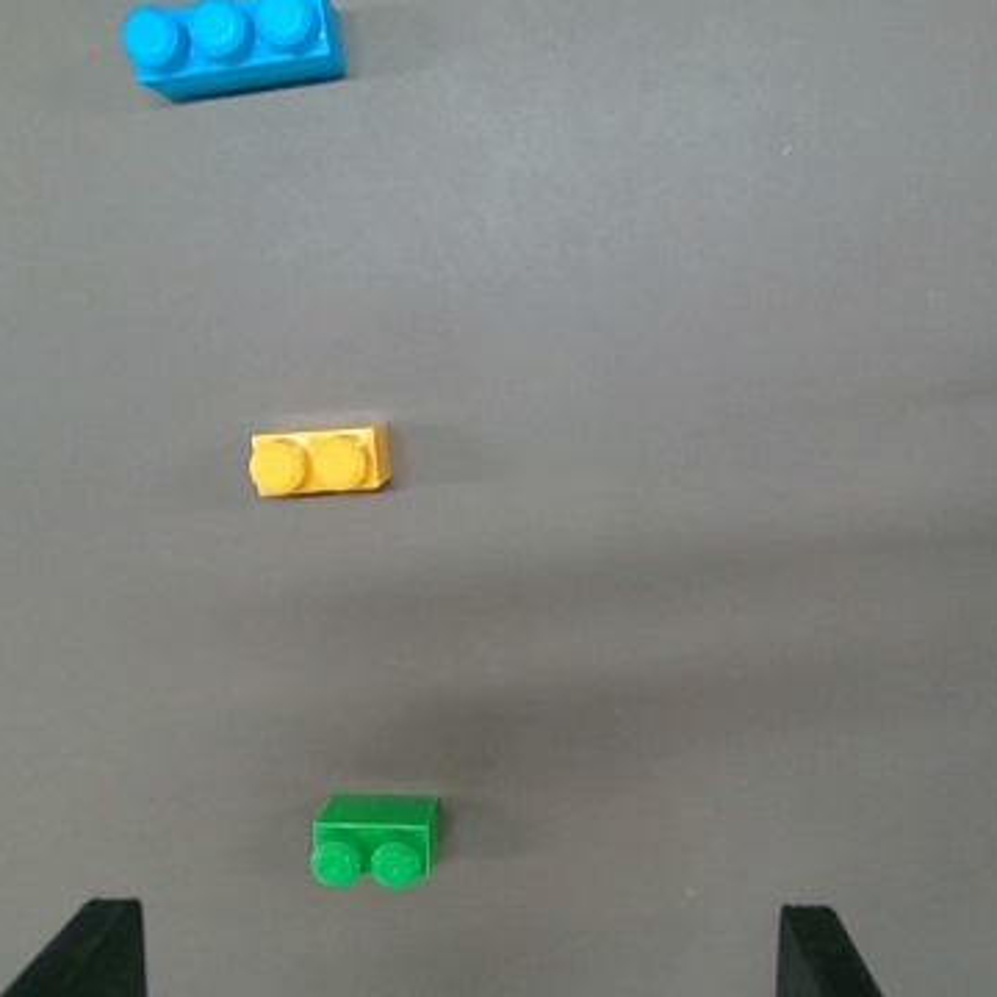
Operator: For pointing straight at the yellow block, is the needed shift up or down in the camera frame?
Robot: up
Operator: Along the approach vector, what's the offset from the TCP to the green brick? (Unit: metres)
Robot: 0.401
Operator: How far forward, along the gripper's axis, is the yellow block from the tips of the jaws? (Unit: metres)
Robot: 0.378
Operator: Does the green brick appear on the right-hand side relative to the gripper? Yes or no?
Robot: No
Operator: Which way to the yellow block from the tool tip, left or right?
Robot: left
